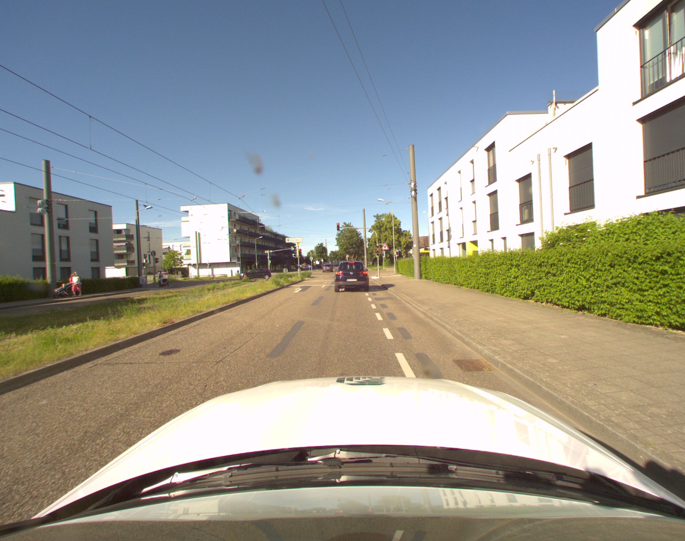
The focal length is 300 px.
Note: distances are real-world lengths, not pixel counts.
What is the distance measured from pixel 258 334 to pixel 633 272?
757 cm

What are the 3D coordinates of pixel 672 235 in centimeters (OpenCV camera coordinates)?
(688, -73, 583)

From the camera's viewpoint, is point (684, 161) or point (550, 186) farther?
point (550, 186)

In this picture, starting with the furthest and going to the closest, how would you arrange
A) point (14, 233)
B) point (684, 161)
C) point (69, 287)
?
point (14, 233)
point (69, 287)
point (684, 161)

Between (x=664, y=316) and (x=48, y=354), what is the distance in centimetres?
1029

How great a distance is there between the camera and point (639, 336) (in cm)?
462

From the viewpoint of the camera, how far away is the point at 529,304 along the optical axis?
26.6ft

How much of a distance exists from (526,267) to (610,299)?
2.89 meters

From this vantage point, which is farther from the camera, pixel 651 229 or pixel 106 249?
pixel 106 249

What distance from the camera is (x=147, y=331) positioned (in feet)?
22.1

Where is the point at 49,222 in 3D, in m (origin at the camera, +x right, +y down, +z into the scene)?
(-21.32, -3.49, 22.72)

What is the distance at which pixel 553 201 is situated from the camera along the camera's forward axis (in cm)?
1225

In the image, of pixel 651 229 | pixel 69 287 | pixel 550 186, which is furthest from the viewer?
pixel 69 287

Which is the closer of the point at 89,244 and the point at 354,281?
the point at 354,281

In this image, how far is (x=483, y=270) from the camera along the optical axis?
11.4 meters

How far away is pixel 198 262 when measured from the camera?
226 feet

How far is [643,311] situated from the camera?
206 inches

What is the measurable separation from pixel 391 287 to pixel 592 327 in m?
11.4

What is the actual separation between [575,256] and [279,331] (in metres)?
7.07

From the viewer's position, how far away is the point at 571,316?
6.31 m

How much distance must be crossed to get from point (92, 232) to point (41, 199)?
17.7 feet

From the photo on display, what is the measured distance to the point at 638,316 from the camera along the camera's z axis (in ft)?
17.6

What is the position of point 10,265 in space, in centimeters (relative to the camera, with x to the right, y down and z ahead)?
(-2526, -40, 2398)
